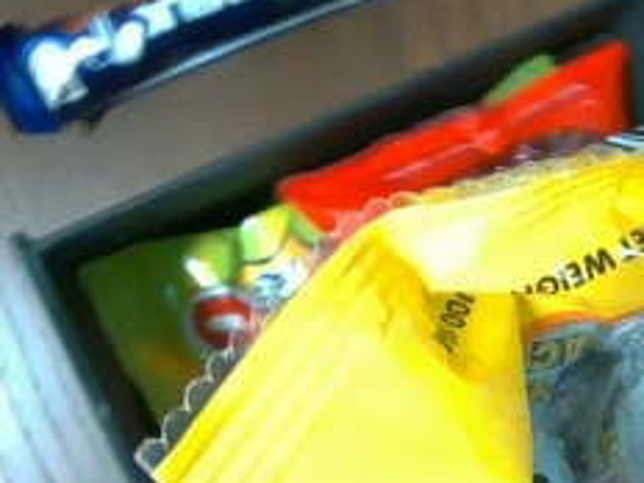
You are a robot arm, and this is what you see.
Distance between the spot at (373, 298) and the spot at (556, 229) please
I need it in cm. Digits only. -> 2.0
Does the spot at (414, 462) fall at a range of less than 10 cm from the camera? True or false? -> True
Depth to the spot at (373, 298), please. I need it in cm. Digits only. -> 8.8
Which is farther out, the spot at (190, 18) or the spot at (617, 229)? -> spot at (190, 18)
